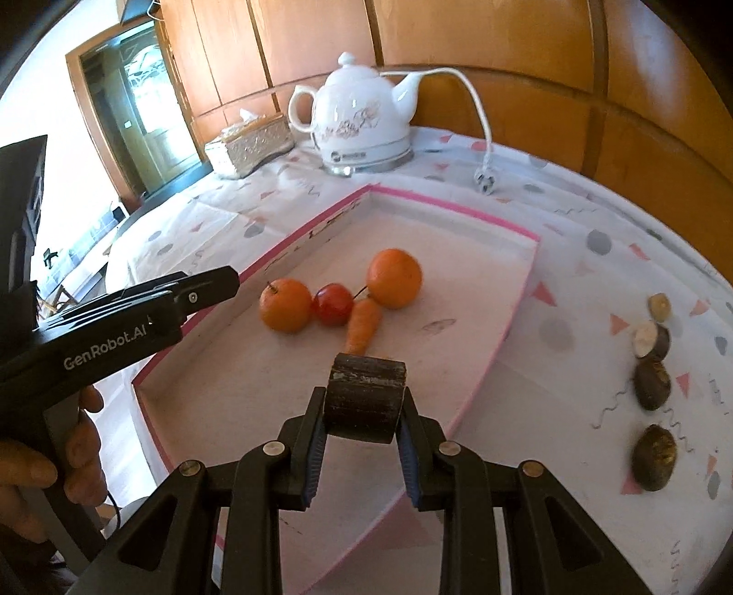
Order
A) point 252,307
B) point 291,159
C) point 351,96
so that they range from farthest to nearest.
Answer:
point 291,159 → point 351,96 → point 252,307

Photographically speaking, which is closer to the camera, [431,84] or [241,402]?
[241,402]

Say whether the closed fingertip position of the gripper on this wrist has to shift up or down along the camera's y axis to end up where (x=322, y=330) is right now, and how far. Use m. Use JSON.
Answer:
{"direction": "up", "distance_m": 0.029}

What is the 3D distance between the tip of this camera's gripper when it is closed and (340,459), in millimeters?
44

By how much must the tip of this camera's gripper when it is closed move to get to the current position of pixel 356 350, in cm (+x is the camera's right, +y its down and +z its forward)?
(-0.4, -1.7, 4.3)

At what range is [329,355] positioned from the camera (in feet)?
0.607

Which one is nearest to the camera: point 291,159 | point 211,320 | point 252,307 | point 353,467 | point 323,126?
point 353,467

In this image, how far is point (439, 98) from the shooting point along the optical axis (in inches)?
13.82

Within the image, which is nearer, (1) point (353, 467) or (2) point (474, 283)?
(1) point (353, 467)

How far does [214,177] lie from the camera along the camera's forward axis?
1.796ft

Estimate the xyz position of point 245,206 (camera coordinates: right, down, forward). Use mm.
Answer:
(-176, -172, 381)

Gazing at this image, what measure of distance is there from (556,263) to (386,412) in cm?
22.4

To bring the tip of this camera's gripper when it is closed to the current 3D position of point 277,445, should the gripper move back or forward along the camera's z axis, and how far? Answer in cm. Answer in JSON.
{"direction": "back", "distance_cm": 5.2}

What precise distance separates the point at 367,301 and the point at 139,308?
13.5cm

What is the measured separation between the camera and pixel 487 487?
0.190ft

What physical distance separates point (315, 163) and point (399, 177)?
0.204 metres

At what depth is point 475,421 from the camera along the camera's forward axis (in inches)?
5.74

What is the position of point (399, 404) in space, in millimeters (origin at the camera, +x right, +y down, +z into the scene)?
(14, 32, 101)

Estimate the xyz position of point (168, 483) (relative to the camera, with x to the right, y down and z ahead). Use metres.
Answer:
(-0.053, 0.045, 0.054)

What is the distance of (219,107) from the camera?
745 millimetres

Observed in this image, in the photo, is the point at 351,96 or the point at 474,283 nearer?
the point at 474,283

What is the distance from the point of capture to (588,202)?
26.3 cm

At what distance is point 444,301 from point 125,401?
0.293 meters

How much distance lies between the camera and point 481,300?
0.194 metres

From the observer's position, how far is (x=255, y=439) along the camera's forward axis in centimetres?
15.4

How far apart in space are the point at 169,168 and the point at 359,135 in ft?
13.559

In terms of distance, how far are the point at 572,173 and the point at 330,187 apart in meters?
0.347
